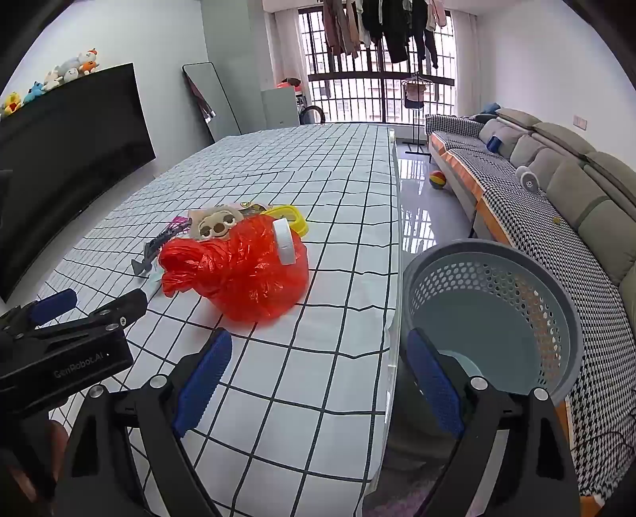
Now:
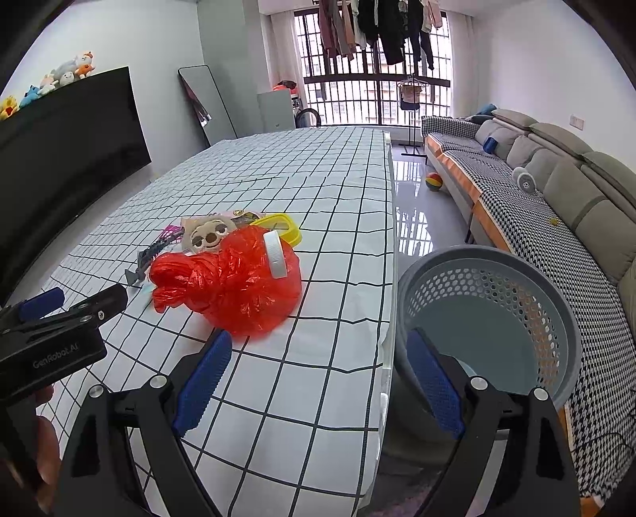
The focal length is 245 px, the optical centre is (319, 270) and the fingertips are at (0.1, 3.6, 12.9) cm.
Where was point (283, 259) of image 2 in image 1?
[292, 245]
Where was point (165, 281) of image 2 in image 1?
[175, 265]
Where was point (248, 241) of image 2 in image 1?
[257, 229]
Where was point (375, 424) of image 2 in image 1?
[382, 407]
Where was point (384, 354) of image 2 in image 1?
[390, 339]
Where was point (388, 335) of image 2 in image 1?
[394, 322]
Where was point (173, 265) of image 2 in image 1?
[184, 249]
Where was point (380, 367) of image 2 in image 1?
[387, 351]
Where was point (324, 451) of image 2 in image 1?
[332, 436]
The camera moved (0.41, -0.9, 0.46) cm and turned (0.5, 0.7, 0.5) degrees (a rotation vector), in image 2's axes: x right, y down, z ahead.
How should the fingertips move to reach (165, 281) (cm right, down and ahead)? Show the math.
In image 1: (175, 265)
Lens distortion: too large to triangulate
Depth ≈ 15.7 cm
Right of the camera ≈ -11.5 cm
Down from the camera ≈ 0.8 cm
From the fingertips = (right, down, depth) - fingertips = (-11.5, 0.8, 15.7) - (0.1, 3.6, 12.9) = (-11.6, -2.8, 2.8) cm
Would closing now pinch that exact spot? no
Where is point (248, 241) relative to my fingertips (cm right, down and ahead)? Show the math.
In image 1: (257, 229)
Lens distortion: small
Without the rotation = (257, 229) rotated by (-0.5, -0.7, -0.5) degrees = (254, 232)
Parallax in y = 232 - 241 = -9 px, too small to triangulate
Depth ≈ 21.6 cm
Right of the camera ≈ -6.4 cm
Down from the camera ≈ -2.7 cm
From the fingertips = (right, down, depth) - fingertips = (-6.4, -2.7, 21.6) - (0.1, 3.6, 12.9) = (-6.5, -6.3, 8.7) cm
Would closing now pinch that exact spot? no
